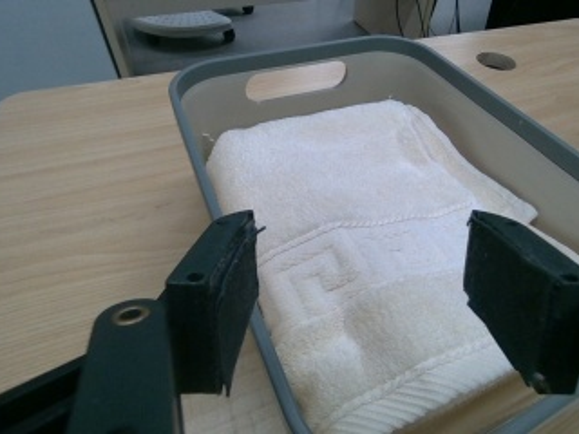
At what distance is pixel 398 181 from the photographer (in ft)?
0.792

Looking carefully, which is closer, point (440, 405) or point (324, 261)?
point (440, 405)

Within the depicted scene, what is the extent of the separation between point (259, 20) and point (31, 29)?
1096mm

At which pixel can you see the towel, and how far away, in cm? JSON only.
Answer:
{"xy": [344, 181], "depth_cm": 23.5}

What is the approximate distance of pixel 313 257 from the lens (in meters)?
0.191

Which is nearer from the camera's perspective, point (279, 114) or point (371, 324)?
point (371, 324)

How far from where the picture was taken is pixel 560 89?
0.425 metres

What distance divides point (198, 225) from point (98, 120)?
0.175 m

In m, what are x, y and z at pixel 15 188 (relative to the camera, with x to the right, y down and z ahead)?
(-0.210, -0.022, 0.317)

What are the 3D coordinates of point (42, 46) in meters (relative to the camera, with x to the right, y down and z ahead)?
(-0.692, -0.482, 1.156)

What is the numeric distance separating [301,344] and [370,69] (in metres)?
0.238

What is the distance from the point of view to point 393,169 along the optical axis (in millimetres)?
251

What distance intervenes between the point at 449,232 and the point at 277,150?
116 millimetres

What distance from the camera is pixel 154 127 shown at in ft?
1.224

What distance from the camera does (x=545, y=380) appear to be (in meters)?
0.070

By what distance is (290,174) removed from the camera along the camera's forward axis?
9.31 inches

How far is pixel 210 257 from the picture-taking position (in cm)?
7.9
